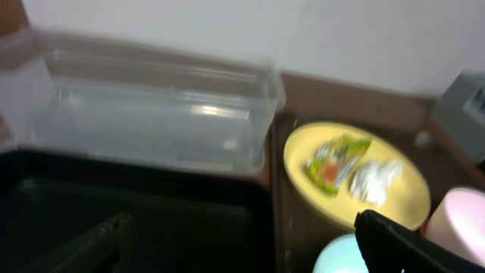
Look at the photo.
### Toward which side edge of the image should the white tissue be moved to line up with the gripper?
left

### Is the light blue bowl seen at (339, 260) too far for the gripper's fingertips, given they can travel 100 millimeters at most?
yes

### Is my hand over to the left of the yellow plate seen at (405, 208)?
yes

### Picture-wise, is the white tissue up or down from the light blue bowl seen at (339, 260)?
up

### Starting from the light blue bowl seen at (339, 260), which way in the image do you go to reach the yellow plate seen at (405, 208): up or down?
up

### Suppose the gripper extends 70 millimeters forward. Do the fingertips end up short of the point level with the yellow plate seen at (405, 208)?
yes

